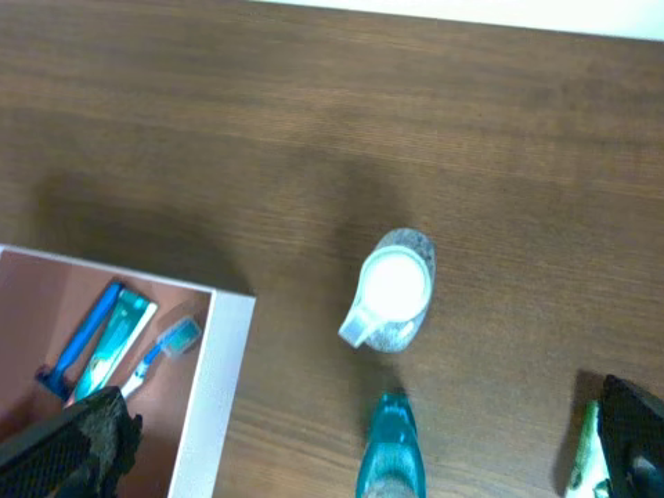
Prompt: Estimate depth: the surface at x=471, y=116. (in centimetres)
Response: Approximately 41.1 centimetres.

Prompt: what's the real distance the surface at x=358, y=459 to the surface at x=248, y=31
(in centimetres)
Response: Approximately 42.4 centimetres.

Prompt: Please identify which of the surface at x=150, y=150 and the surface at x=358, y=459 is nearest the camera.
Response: The surface at x=358, y=459.

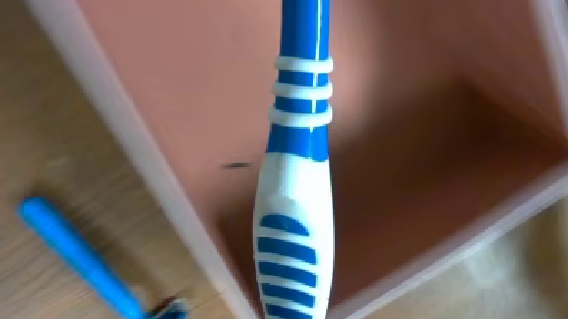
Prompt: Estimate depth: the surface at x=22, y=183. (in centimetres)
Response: Approximately 25.8 centimetres.

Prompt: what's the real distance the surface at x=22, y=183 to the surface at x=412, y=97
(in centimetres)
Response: Approximately 23.7 centimetres.

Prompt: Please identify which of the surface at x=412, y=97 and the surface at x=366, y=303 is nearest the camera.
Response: The surface at x=366, y=303.

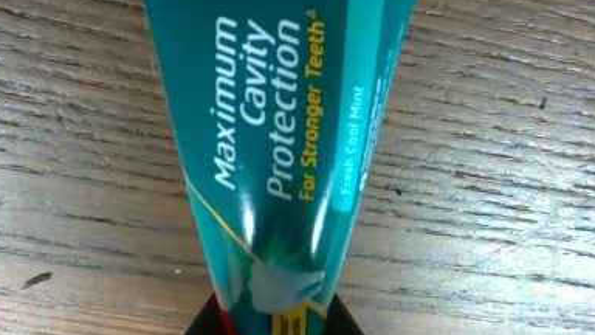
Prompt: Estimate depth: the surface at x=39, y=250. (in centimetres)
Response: Approximately 8.9 centimetres.

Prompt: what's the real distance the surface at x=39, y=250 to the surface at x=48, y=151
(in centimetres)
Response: Approximately 2.2 centimetres.

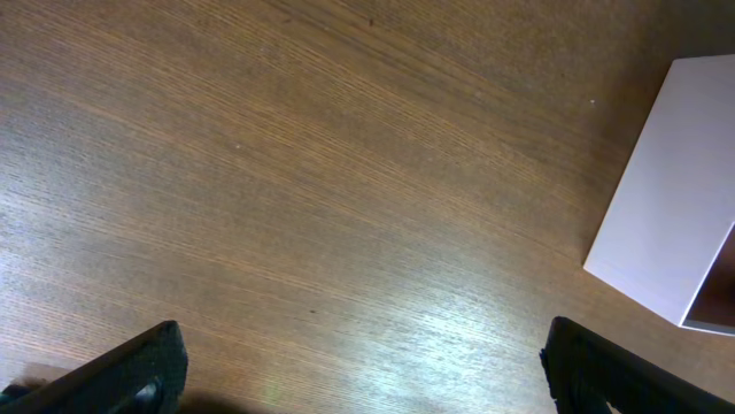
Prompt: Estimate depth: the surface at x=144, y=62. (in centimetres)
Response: Approximately 23.1 centimetres.

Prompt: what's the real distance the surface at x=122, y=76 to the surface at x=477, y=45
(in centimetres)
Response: Approximately 23.8 centimetres.

